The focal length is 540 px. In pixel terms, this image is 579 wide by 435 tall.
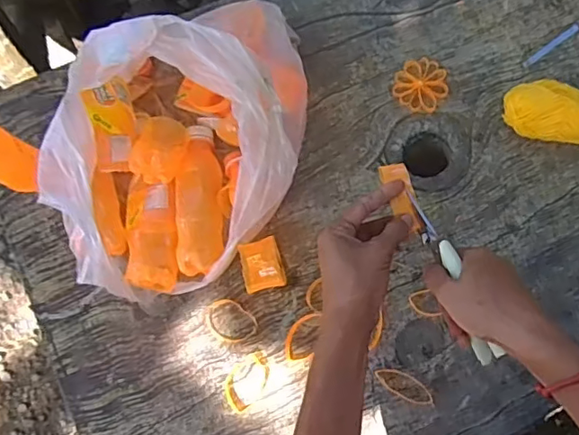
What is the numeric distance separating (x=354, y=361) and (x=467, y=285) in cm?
10.3

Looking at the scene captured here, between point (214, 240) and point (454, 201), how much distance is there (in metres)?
0.269

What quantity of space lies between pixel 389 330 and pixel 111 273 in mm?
284

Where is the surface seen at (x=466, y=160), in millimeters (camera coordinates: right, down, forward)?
(209, -66, 614)

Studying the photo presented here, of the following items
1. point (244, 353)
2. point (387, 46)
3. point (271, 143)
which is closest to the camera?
point (271, 143)

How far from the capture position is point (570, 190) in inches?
22.83

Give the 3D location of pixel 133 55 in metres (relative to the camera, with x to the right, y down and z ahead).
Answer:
(-0.141, -0.153, 0.557)

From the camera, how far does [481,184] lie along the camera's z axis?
1.979 feet

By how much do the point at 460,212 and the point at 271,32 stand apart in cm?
29.6

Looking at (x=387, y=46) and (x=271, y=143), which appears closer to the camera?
(x=271, y=143)

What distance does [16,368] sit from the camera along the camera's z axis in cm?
142.2

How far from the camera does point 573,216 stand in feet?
1.876

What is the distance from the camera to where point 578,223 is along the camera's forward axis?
569mm

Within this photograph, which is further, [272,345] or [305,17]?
[305,17]

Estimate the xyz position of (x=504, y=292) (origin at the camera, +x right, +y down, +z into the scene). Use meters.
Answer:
(0.161, 0.056, 0.382)

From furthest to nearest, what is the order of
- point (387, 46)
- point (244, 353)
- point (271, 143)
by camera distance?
point (387, 46) → point (244, 353) → point (271, 143)

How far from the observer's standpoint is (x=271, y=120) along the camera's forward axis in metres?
0.538

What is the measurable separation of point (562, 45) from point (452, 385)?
16.76 inches

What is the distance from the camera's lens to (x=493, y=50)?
0.641m

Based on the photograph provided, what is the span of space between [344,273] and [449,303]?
3.33 inches

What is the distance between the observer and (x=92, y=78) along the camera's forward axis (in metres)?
0.556

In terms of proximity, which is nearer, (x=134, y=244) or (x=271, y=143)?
(x=271, y=143)

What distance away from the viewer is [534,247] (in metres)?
0.572
